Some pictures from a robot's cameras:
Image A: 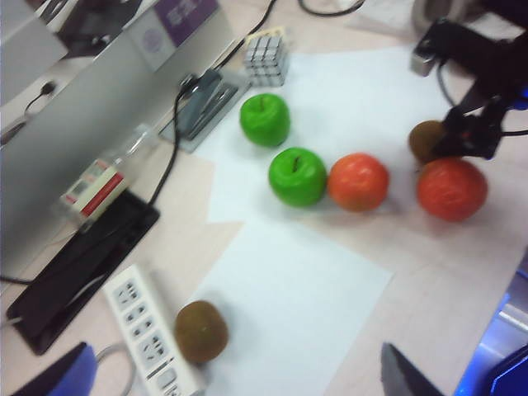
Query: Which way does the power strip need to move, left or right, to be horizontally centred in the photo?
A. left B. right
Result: B. right
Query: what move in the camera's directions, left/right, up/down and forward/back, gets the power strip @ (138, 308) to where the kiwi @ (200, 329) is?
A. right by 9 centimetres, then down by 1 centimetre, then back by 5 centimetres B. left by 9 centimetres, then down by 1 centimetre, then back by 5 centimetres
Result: A. right by 9 centimetres, then down by 1 centimetre, then back by 5 centimetres
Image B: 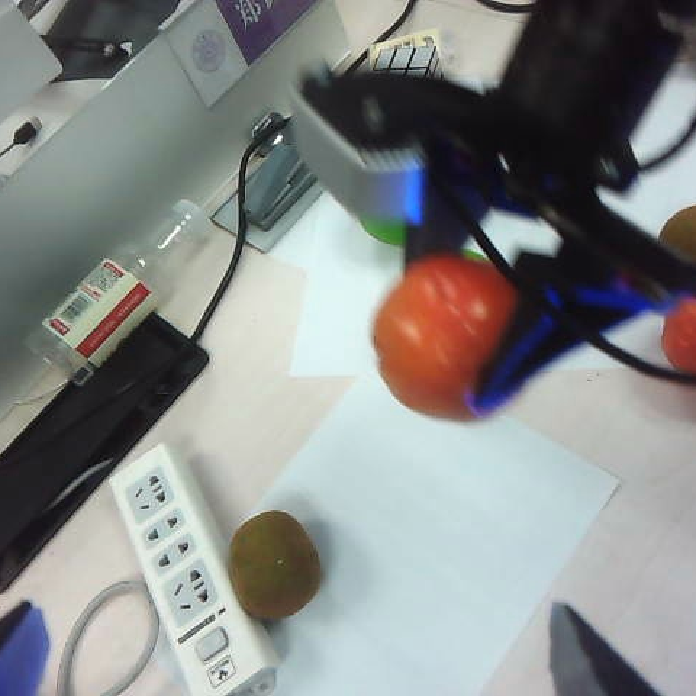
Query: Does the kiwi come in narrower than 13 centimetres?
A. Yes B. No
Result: A. Yes
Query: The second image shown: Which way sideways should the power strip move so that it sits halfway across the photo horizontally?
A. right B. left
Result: A. right
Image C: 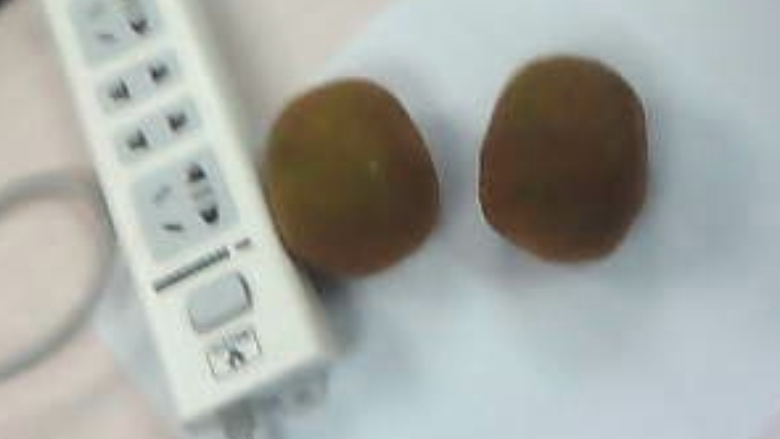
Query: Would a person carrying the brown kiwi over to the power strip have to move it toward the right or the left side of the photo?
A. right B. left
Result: B. left
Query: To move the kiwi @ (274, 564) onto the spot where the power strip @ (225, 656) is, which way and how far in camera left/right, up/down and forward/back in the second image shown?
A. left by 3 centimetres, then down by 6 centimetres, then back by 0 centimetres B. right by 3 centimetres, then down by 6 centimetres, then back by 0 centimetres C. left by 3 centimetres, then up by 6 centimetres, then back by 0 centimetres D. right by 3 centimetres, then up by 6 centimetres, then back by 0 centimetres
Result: A. left by 3 centimetres, then down by 6 centimetres, then back by 0 centimetres
